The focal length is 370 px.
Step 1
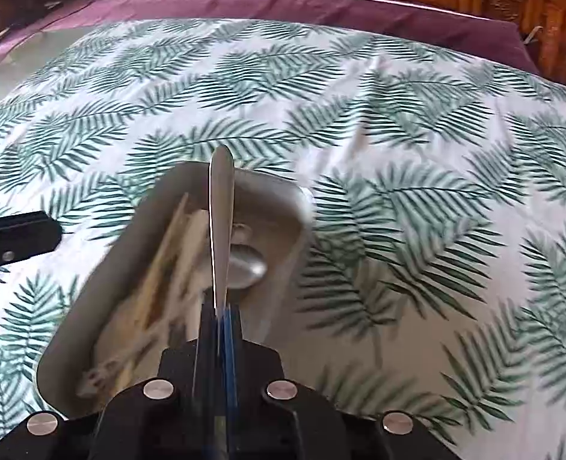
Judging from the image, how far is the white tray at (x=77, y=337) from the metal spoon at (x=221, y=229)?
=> about 150 millimetres
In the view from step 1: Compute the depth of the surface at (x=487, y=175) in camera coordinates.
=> about 340 millimetres
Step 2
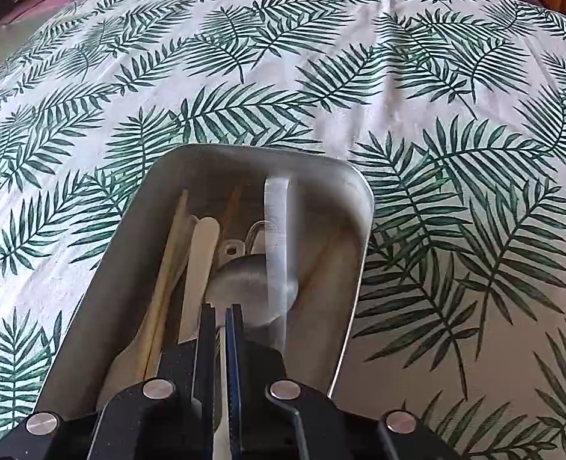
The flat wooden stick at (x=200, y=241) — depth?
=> about 191 millimetres
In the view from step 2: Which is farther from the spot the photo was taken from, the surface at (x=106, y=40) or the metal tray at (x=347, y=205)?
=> the surface at (x=106, y=40)
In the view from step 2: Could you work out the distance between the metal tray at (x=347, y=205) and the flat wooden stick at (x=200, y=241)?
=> about 81 millimetres
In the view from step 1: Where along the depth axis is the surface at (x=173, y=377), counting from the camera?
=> about 84 millimetres
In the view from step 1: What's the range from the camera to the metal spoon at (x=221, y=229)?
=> about 139 millimetres
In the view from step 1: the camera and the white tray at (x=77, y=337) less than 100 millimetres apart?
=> no
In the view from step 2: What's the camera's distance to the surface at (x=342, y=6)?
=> about 379 millimetres
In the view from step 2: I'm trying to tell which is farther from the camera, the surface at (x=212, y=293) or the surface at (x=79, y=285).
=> the surface at (x=79, y=285)
